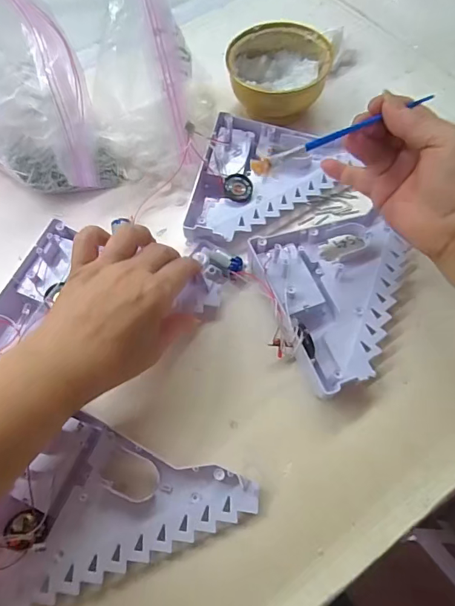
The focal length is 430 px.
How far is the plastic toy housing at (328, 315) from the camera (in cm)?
33.9
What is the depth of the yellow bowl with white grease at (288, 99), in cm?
43.3
